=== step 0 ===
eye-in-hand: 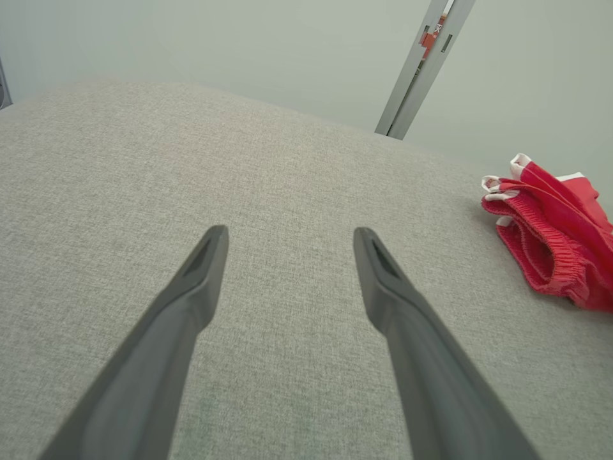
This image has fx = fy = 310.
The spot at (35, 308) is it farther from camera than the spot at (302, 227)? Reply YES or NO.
NO

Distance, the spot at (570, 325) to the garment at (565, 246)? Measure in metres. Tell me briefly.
Roughly 0.063 metres.

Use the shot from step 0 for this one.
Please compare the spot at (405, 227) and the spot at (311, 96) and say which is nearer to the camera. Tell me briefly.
The spot at (405, 227), I think.

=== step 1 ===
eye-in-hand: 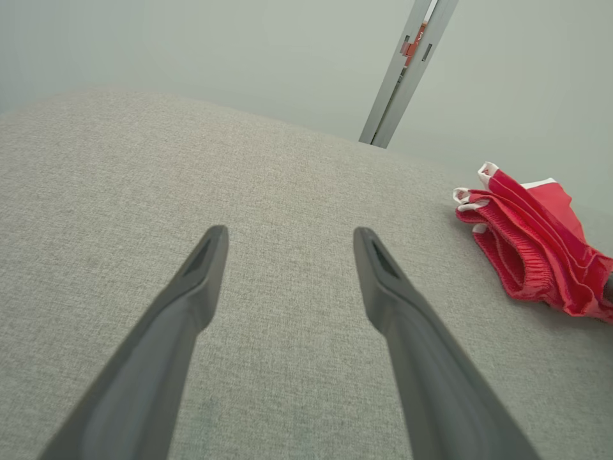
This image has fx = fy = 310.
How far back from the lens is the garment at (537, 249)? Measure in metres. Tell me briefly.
It's about 0.261 metres away.

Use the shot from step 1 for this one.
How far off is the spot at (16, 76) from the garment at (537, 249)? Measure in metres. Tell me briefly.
I'd say 1.100 metres.

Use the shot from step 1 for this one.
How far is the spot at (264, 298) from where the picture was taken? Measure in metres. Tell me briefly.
Depth: 0.207 metres.

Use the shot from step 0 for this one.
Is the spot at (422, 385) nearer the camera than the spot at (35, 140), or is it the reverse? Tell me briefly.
The spot at (422, 385), by the look of it.

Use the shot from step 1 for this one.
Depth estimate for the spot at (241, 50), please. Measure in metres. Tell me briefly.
Roughly 0.664 metres.

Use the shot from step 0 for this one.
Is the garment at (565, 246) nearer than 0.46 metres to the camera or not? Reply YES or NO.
YES

